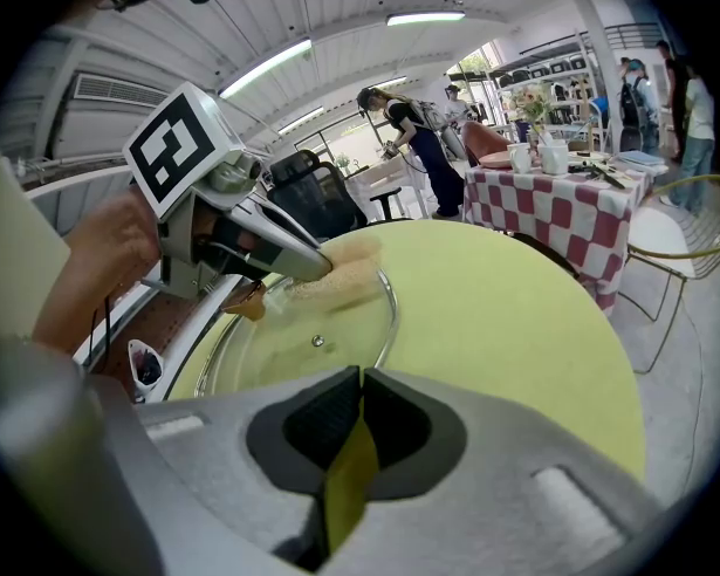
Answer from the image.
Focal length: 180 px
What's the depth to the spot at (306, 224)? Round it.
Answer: about 109 cm
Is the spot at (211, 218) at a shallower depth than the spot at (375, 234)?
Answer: yes
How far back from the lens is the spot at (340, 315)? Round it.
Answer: about 19 cm
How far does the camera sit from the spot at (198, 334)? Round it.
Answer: about 93 cm
